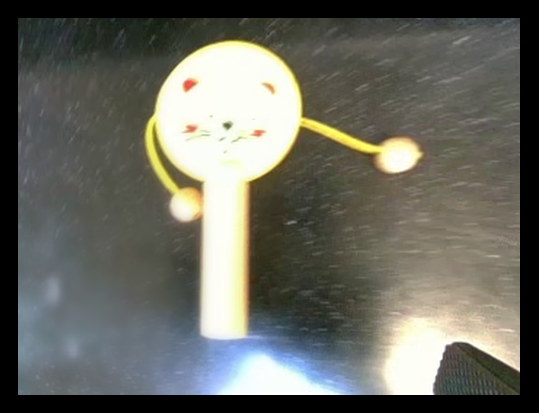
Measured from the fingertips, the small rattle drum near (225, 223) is 2.4 in away.
